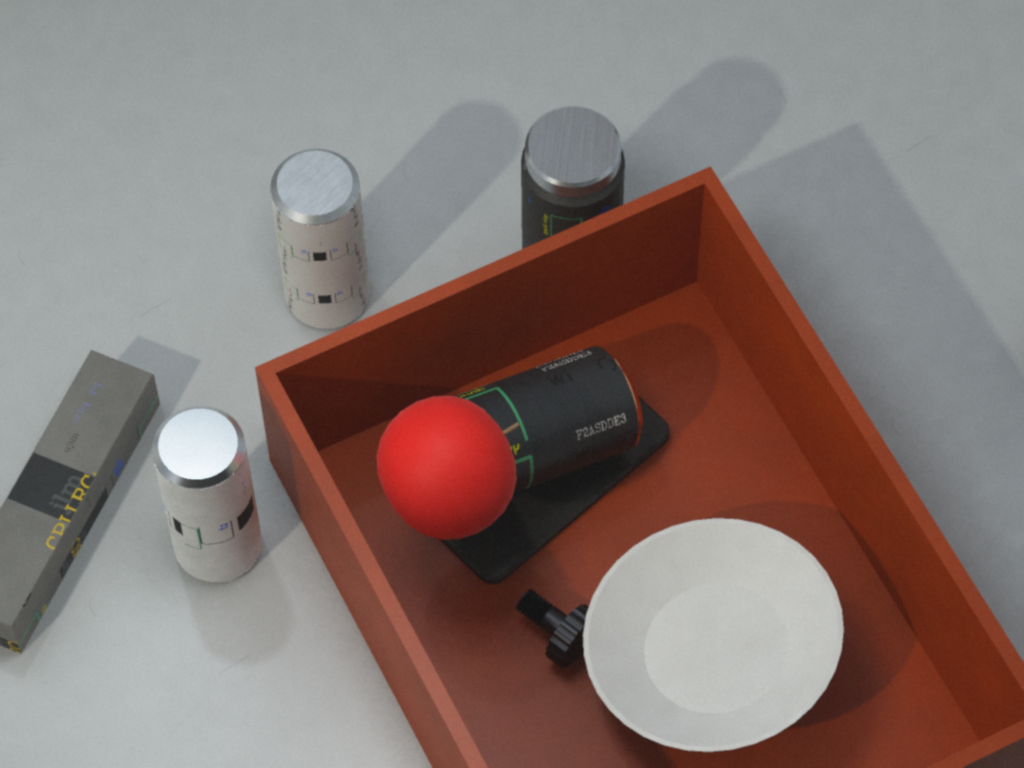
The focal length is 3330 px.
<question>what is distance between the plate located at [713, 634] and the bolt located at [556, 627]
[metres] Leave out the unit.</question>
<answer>0.09</answer>
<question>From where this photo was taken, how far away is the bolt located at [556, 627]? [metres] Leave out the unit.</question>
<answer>1.95</answer>
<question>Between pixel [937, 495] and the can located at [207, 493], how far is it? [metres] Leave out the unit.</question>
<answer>0.45</answer>
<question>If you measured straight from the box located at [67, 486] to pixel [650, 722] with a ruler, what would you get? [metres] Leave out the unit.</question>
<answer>0.38</answer>
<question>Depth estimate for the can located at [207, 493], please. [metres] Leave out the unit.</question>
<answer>1.89</answer>
